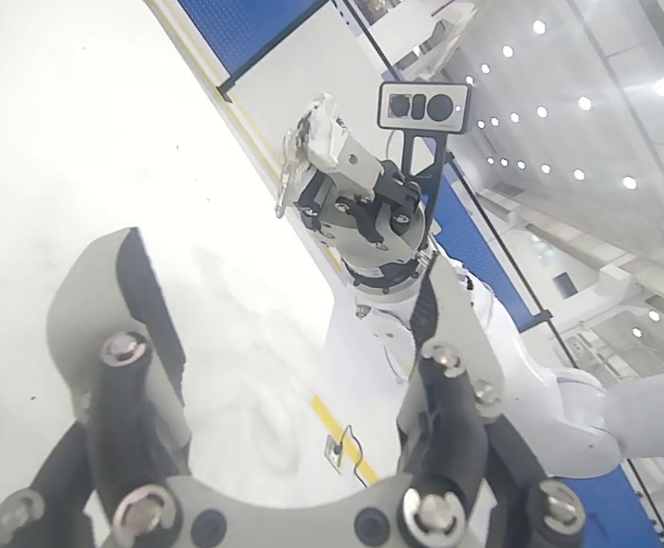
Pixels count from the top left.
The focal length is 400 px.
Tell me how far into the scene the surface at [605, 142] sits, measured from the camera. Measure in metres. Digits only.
5.420
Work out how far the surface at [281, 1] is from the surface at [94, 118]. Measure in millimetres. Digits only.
3073
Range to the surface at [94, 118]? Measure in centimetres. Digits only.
32.9
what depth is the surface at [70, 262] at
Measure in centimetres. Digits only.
23.3
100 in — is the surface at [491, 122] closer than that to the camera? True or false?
false
